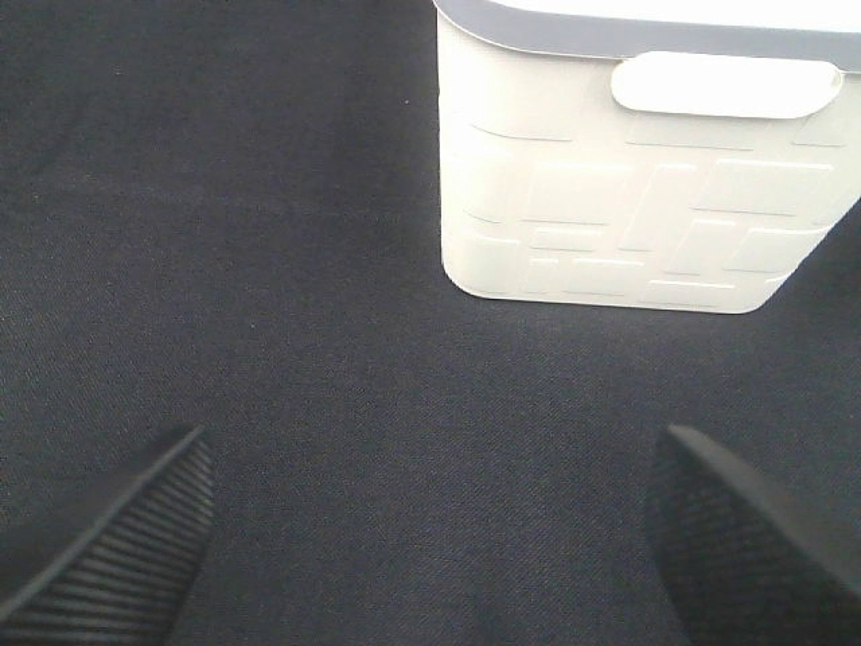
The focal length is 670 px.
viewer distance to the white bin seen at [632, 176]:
0.323 metres
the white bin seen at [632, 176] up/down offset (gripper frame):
up: 0.012 metres
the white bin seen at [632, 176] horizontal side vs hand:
right
